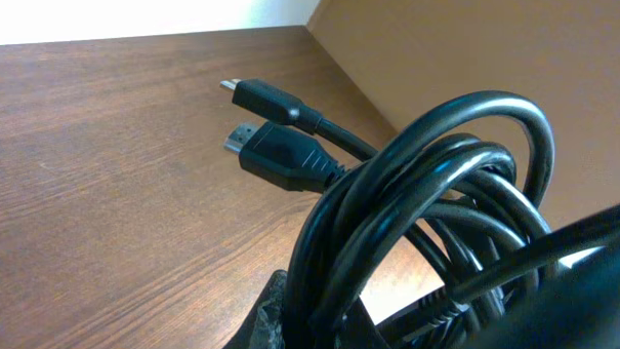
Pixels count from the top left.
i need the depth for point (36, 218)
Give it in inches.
14.6 in

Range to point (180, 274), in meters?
0.416 m

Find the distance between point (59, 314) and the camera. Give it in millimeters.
337 mm

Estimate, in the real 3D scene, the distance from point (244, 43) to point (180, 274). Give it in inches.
20.7 in

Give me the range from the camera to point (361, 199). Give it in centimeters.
8.2 cm

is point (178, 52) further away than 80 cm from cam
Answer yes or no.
No

